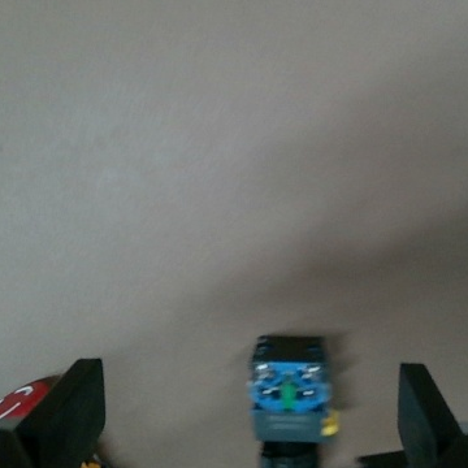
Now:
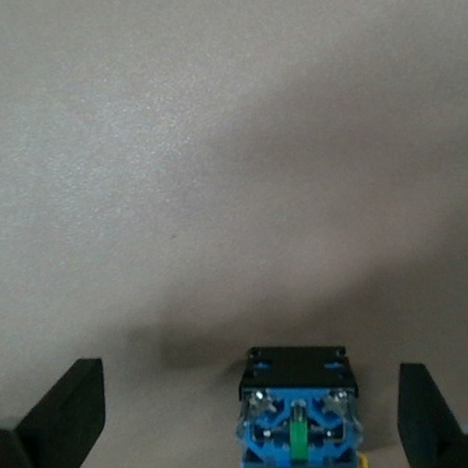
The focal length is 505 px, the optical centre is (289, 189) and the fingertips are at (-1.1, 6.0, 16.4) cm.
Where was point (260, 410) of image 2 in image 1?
[263, 376]
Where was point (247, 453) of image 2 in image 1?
[254, 403]
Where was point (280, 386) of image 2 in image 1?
[276, 361]
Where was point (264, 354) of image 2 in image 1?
[268, 340]
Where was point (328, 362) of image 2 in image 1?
[310, 346]
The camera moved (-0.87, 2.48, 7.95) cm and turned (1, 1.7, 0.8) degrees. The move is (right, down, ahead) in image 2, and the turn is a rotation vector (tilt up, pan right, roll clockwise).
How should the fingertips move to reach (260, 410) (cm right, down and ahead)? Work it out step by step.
Match in image 1: (263, 376)
Lens distortion: small
Corrected for the turn = (263, 376) rotated by (-1, -1.7, -0.8) degrees = (250, 387)
Shift in y = 387 - 410 = -23 px
Pixels from centre = 387 - 189 = 198 px
Depth = (focal length * move down - pixels from centre * move ahead) / shift = (505 * 2.48 - 198 * 7.95) / (-23) = (1252.4 - 1574.1) / (-23) = -321.7 / (-23) = 14.0 cm
Right of the camera = (x - centre x) * depth / focal length = (260 - 289) * 14.0 / 505 = -0.8 cm
Down from the camera = (y - centre y) * depth / focal length = (410 - 189) * 14.0 / 505 = 6.1 cm
Offset = (right, down, depth) - fingertips = (-0.8, 6.1, 14.0) - (-1.1, 6.0, 16.4) = (0.3, 0.1, -2.4) cm
Between the fingers? yes
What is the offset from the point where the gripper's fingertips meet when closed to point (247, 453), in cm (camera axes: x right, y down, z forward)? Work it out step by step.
Match in image 1: (254, 403)
Lens distortion: small
Corrected for the turn = (254, 403) rotated by (-1, -1.7, -0.8) degrees = (242, 415)
Shift in y = 415 - 453 = -38 px
Pixels from centre = 415 - 189 = 226 px
Depth = (focal length * move down - pixels from centre * move ahead) / shift = (505 * 2.48 - 226 * 7.95) / (-38) = (1252.4 - 1796.7) / (-38) = -544.3 / (-38) = 14.3 cm
Right of the camera = (x - centre x) * depth / focal length = (247 - 289) * 14.3 / 505 = -1.2 cm
Down from the camera = (y - centre y) * depth / focal length = (453 - 189) * 14.3 / 505 = 7.5 cm
Offset = (right, down, depth) - fingertips = (-1.2, 7.5, 14.3) - (-1.1, 6.0, 16.4) = (-0.1, 1.5, -2.1) cm
Between the fingers? maybe
